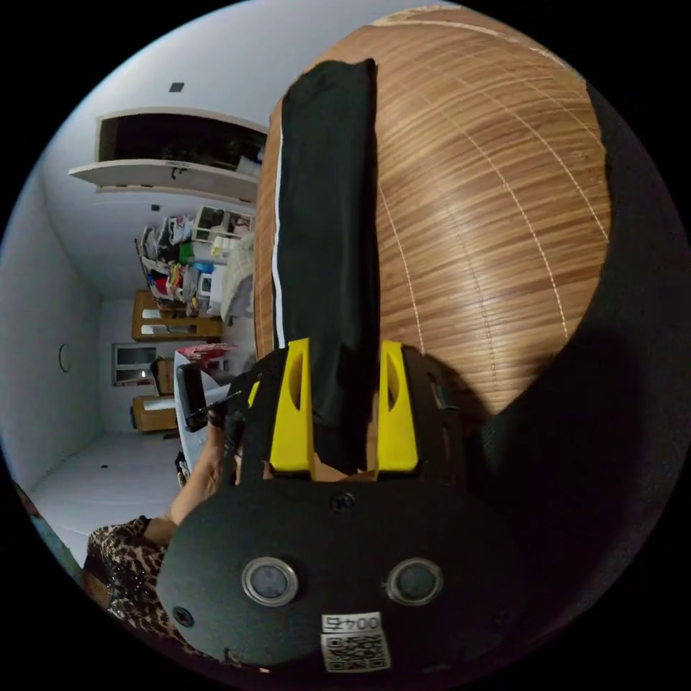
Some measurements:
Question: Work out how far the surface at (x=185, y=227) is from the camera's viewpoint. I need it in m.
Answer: 2.320 m

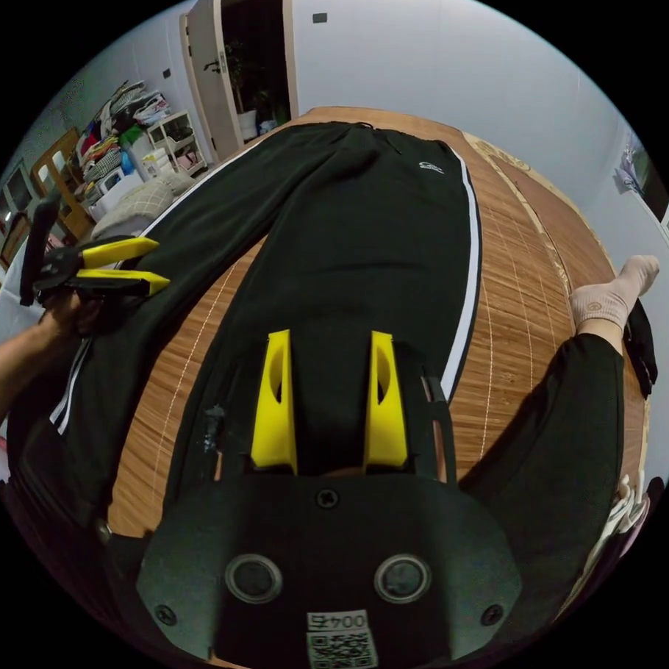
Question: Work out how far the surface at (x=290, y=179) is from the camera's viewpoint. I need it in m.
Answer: 0.337 m

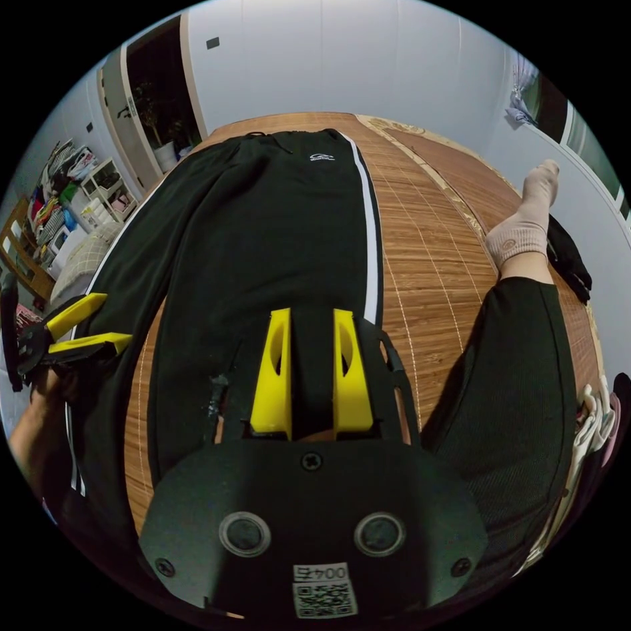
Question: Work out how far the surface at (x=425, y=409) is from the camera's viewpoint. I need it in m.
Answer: 0.201 m

